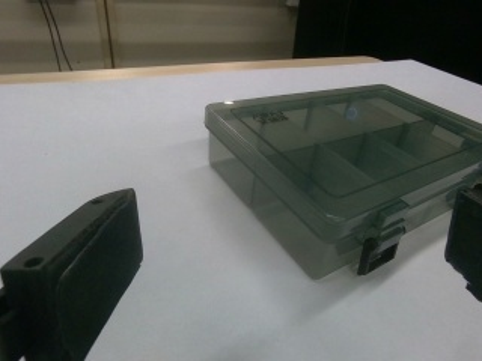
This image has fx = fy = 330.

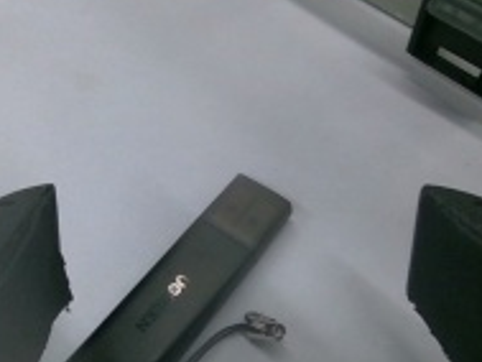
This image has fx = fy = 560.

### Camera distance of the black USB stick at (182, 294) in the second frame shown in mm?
120mm

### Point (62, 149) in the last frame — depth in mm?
154mm

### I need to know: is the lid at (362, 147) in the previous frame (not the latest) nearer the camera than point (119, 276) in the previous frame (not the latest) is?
no

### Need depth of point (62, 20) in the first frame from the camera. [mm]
1251mm

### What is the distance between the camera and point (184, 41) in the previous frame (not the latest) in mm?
1527mm

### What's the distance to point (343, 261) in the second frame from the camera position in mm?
129mm

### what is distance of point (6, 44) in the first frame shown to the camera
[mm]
1203mm

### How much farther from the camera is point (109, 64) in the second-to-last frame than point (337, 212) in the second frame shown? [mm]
1284mm

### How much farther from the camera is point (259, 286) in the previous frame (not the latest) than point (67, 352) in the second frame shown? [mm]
44mm

